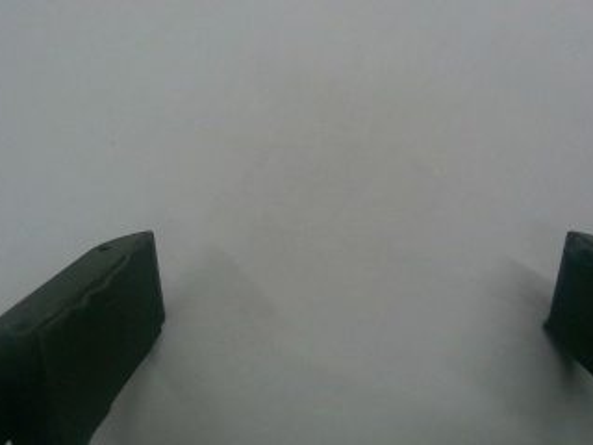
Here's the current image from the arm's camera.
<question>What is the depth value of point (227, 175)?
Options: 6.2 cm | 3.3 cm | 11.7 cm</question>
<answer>11.7 cm</answer>
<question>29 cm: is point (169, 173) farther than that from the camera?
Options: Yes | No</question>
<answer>No</answer>
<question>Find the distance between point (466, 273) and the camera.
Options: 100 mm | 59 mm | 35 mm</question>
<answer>100 mm</answer>
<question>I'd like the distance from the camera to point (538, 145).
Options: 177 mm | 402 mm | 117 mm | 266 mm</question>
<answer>117 mm</answer>
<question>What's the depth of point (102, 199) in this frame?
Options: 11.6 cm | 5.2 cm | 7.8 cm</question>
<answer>11.6 cm</answer>
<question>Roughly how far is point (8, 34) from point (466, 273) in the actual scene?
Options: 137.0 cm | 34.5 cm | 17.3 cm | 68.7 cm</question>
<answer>17.3 cm</answer>
